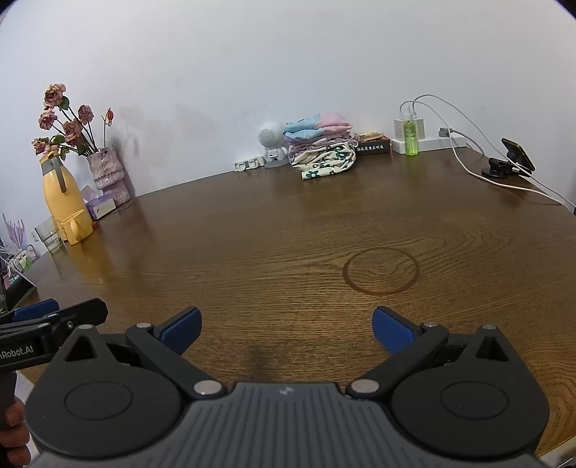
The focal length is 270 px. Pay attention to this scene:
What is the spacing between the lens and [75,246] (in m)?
0.620

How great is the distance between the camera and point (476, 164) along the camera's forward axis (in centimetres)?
46.3

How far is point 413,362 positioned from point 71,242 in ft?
2.959

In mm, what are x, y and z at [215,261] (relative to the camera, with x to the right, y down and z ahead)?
(-97, 24, 350)

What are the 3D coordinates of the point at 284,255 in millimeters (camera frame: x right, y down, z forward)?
(-4, 14, 324)

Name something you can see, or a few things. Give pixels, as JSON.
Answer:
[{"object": "ring stain", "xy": [382, 270]}]

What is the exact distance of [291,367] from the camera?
18.5cm

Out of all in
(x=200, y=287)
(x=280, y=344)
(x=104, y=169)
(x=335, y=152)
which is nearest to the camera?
(x=280, y=344)

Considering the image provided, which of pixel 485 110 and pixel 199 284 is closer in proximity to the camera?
pixel 199 284

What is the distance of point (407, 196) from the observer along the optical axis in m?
0.392

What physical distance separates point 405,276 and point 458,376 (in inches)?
7.92

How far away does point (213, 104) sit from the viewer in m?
0.758

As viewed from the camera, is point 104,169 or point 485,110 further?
point 104,169

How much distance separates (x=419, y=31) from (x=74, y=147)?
1.272 m

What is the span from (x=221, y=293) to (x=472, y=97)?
0.841m

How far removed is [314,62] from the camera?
2.107ft

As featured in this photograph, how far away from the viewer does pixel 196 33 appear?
2.075 feet

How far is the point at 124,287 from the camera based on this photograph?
0.343m
